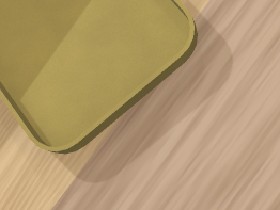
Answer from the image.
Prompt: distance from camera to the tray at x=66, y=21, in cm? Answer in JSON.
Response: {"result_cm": 28.6}

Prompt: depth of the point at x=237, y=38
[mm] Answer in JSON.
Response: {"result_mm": 263}

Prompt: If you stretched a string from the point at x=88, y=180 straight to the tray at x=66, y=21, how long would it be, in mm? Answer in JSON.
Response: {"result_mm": 90}

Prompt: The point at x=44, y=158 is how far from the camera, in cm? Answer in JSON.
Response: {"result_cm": 27.7}

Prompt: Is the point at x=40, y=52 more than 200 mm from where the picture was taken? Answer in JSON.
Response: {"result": true}

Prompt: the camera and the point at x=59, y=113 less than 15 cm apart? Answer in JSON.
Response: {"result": false}

